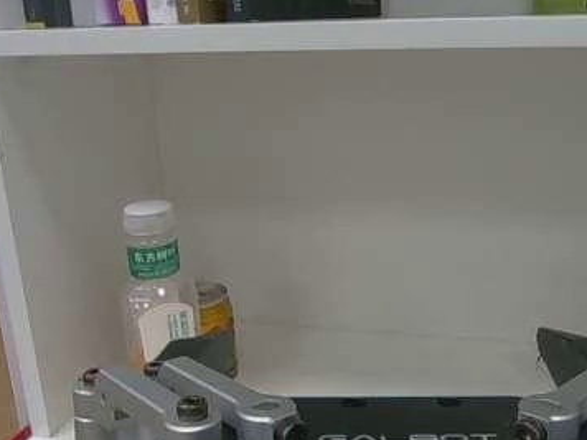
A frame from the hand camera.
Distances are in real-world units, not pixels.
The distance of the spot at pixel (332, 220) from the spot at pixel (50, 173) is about 28.7 cm.
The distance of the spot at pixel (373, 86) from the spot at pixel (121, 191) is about 27.6 cm.
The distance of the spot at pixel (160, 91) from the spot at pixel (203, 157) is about 8.5 cm.
